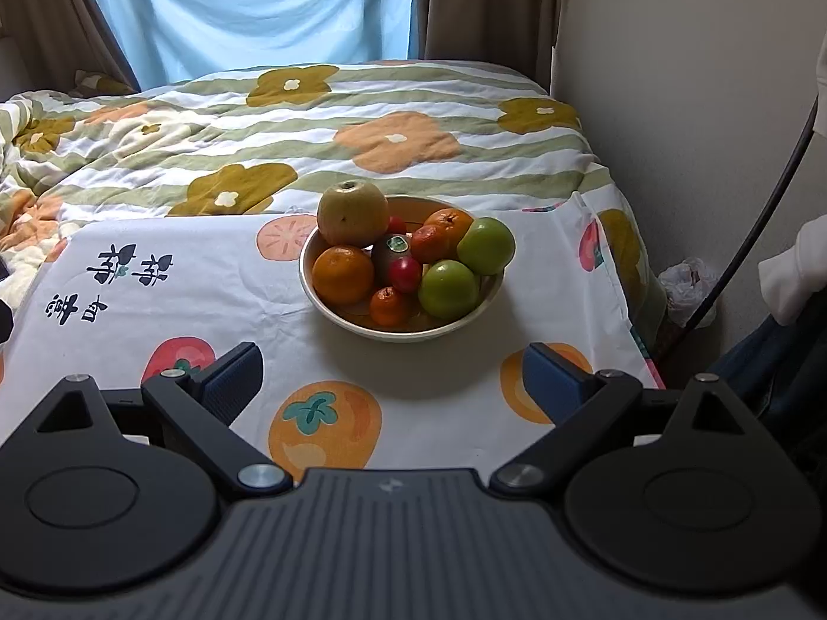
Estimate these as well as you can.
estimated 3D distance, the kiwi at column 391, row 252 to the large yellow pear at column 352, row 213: 2.1 inches
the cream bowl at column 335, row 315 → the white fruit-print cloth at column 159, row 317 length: 7.9 inches
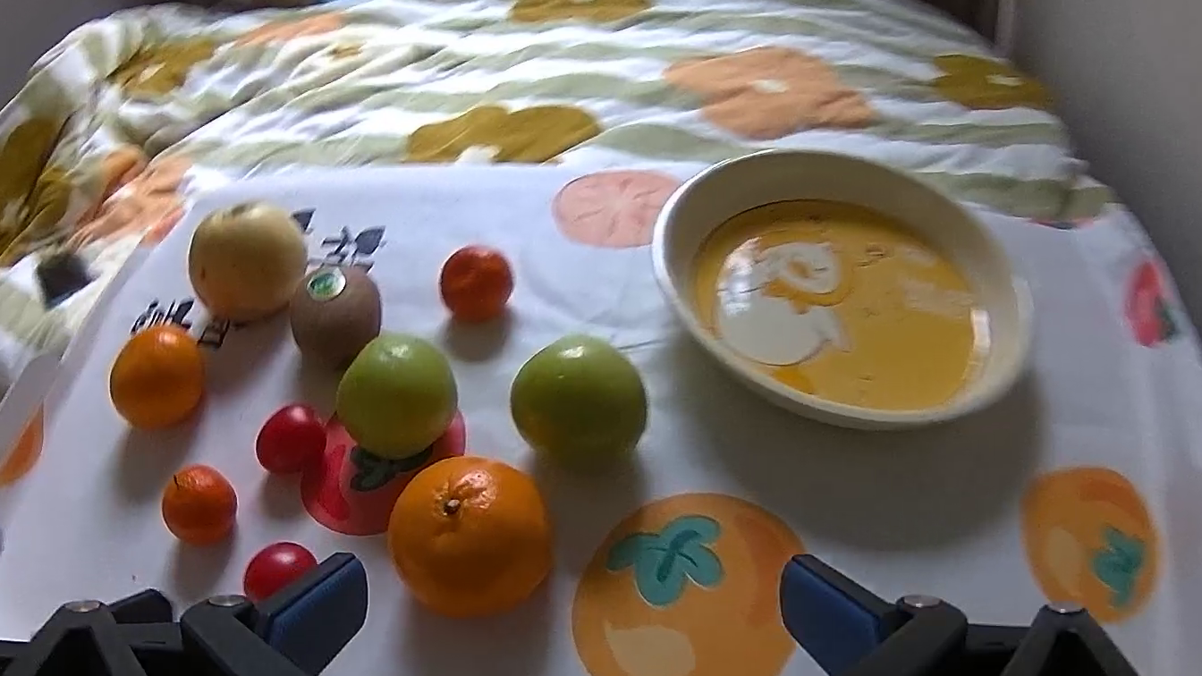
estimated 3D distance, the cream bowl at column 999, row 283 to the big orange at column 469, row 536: 11.7 inches
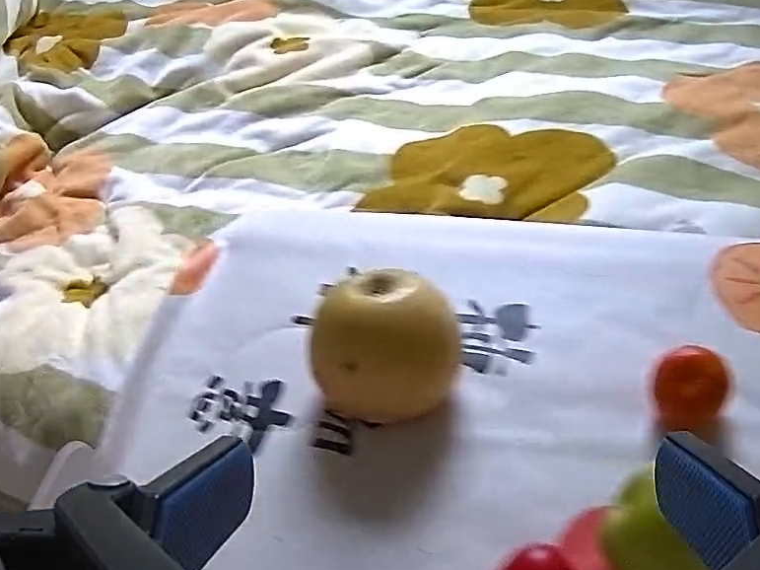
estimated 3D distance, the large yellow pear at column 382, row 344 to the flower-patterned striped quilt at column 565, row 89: 27.8 inches
